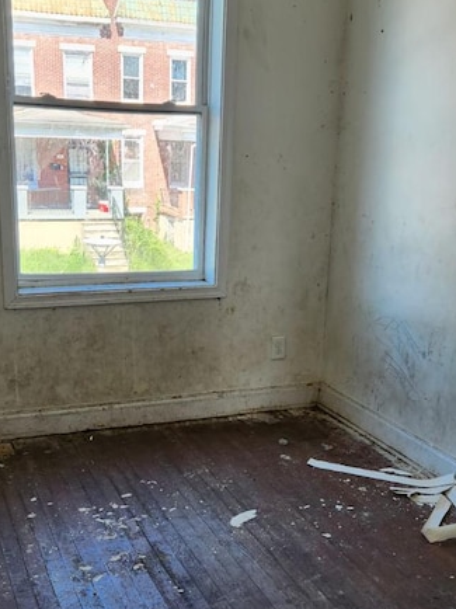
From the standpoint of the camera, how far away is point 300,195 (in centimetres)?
413

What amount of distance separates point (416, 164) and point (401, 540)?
5.67 feet

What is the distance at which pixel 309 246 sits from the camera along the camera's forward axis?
4.20 meters

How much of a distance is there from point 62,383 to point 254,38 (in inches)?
78.4

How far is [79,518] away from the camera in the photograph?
292 centimetres

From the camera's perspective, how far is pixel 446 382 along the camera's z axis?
3.38 m

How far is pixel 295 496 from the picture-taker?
3.19 m

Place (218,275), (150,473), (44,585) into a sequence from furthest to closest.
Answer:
(218,275)
(150,473)
(44,585)

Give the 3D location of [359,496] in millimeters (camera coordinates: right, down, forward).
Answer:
(580, 844, 3223)

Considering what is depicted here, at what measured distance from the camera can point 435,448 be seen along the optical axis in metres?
3.44

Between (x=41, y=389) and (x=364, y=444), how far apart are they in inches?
66.1

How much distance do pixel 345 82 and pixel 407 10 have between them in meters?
0.57

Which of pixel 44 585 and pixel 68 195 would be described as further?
pixel 68 195

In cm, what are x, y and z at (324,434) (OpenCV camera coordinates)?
(52, 70, 393)

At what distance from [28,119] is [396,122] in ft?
5.74

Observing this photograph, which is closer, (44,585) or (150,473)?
(44,585)

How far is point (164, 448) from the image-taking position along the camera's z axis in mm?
3665

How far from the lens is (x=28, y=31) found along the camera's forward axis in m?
3.53

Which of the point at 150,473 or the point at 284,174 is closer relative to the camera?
the point at 150,473

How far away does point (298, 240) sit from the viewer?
4171 millimetres

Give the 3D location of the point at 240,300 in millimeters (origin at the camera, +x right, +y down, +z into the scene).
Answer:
(68, -13, 4097)

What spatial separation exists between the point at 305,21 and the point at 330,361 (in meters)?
1.81

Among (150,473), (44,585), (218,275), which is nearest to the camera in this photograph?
(44,585)
